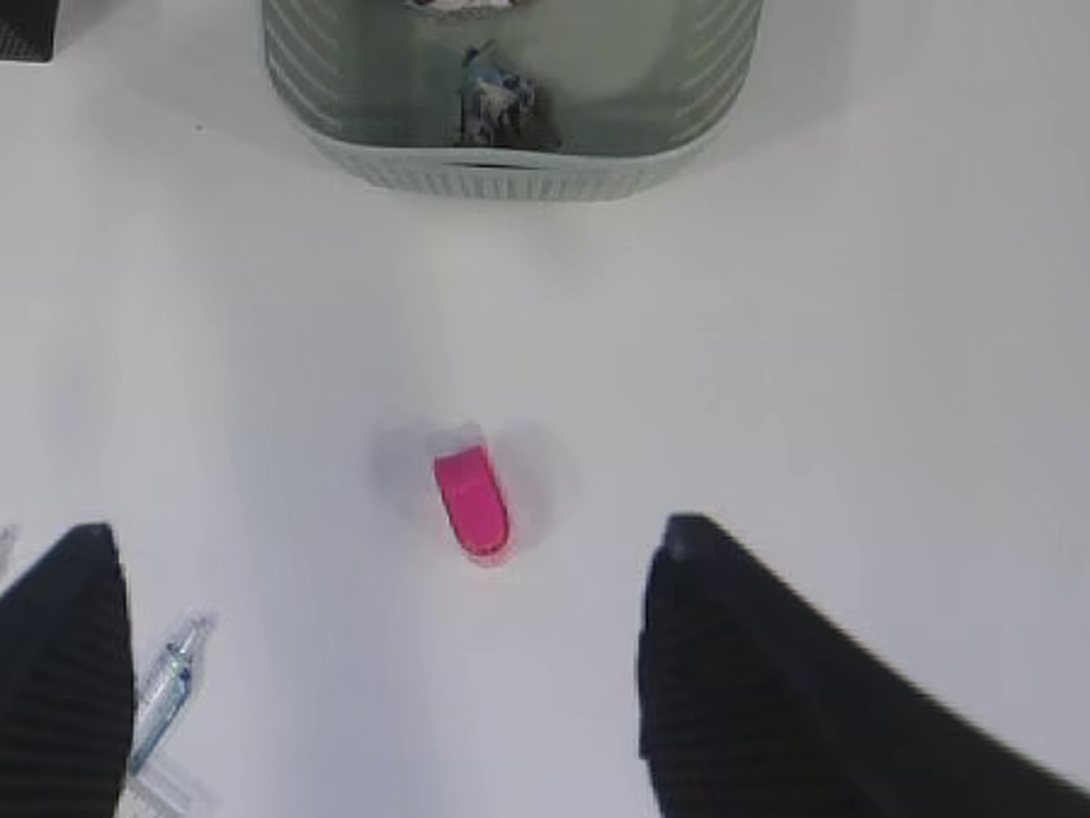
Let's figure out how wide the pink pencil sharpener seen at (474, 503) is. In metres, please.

0.019 m

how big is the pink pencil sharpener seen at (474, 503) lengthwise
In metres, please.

0.039 m

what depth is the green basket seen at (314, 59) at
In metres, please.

0.427 m

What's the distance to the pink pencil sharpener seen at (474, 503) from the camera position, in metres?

0.388 m

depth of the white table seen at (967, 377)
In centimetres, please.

40.9 cm

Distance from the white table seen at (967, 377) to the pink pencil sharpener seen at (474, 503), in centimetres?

17.5 cm

